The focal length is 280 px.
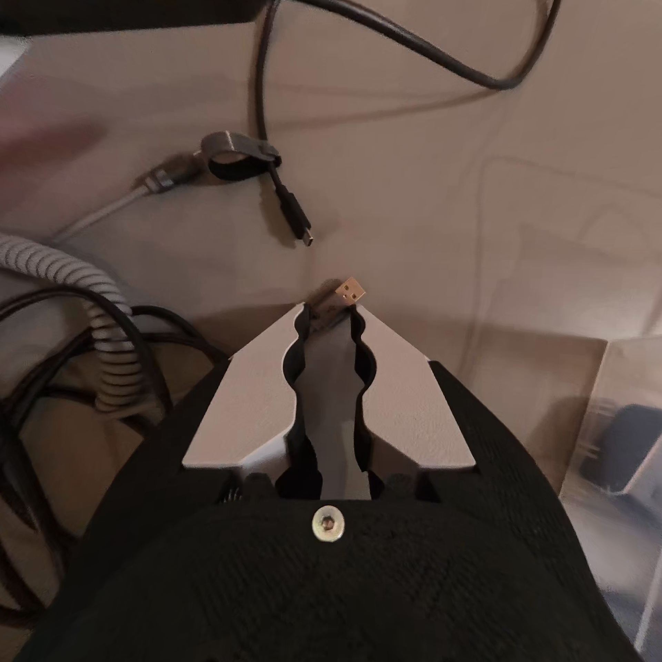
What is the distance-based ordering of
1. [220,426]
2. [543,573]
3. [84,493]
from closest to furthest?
[543,573] < [220,426] < [84,493]

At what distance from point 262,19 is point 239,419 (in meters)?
0.23

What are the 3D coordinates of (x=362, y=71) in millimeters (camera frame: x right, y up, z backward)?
(19, 153, -163)

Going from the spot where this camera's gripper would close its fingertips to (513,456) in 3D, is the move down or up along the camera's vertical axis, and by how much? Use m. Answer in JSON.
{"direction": "down", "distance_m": 0.043}

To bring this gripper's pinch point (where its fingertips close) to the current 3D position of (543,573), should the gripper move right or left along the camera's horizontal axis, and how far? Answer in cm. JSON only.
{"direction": "right", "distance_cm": 3.5}

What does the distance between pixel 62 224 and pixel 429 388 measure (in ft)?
0.68

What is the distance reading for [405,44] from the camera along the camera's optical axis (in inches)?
5.22

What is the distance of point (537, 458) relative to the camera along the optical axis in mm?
156

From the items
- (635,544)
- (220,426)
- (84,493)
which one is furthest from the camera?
(84,493)

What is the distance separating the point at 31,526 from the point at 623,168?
37.9cm

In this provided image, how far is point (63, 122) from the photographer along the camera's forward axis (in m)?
0.16

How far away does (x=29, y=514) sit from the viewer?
139 millimetres

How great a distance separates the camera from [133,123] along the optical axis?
0.516 feet

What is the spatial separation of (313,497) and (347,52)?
25.4 cm

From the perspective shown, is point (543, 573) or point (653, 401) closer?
point (543, 573)

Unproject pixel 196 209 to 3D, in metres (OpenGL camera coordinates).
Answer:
(-0.076, 0.068, -0.156)

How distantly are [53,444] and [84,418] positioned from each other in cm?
2.0

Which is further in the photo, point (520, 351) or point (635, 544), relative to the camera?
point (520, 351)

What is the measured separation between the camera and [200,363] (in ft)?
0.50

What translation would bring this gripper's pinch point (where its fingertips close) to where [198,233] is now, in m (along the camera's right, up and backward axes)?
(-0.074, 0.041, -0.003)

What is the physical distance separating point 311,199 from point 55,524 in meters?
0.22

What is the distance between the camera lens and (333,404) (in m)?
0.15

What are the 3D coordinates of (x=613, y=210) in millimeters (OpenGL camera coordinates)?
(167, 72, -164)

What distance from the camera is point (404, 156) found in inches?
6.38

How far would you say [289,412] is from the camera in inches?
3.02

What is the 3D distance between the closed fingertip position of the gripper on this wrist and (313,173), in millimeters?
78
